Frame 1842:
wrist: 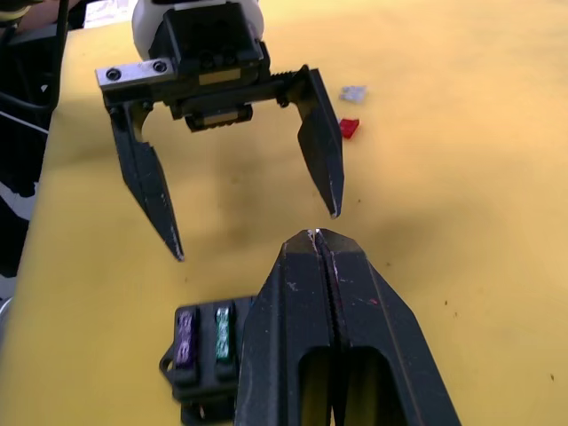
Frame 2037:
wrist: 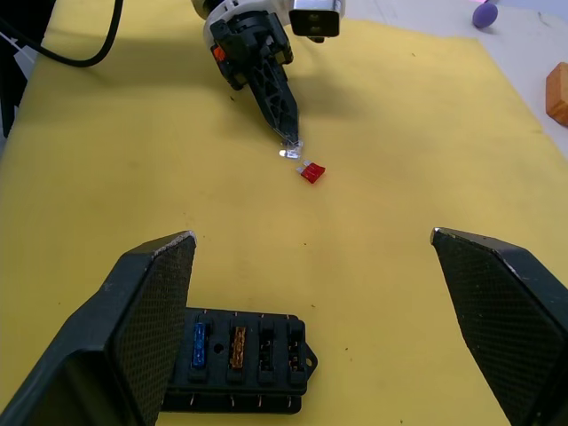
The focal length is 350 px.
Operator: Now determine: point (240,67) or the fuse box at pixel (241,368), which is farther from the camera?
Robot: point (240,67)
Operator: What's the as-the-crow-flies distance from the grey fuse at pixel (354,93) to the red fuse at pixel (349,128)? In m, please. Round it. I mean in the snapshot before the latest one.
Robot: 0.05 m
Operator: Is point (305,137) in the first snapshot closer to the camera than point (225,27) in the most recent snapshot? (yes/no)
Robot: yes
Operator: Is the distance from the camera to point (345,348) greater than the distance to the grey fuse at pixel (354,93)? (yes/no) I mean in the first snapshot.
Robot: no
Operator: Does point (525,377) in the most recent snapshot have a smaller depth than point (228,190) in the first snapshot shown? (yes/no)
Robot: yes
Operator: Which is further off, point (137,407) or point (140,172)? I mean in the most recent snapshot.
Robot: point (140,172)
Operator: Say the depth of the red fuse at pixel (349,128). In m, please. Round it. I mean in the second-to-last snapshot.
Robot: 0.24 m
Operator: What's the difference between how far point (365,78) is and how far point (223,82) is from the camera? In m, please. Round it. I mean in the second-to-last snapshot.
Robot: 0.12 m
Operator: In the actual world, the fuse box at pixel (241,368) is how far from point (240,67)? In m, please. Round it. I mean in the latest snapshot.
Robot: 0.23 m
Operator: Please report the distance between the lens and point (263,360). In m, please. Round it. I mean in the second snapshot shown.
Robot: 0.17 m
